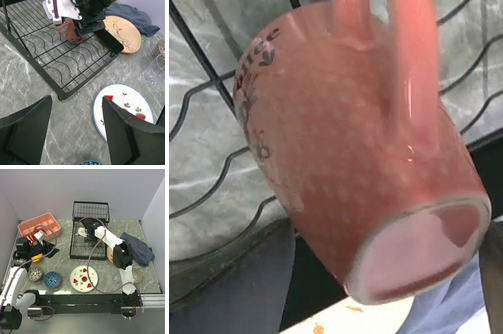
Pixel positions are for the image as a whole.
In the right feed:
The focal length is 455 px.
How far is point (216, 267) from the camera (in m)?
0.10
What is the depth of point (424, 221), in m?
0.12
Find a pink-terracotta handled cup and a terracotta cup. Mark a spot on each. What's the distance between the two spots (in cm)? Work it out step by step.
Pink-terracotta handled cup: at (369, 163), depth ≈ 11.6 cm
Terracotta cup: at (357, 141), depth ≈ 11.9 cm
Difference in the image plane ≈ 0.7 cm
Depth difference = 11.9 − 11.6 = 0.3 cm
Total distance = √(difference in the image plane² + depth difference²) = √(0.7² + 0.3²) = 0.8 cm
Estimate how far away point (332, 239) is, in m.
0.12
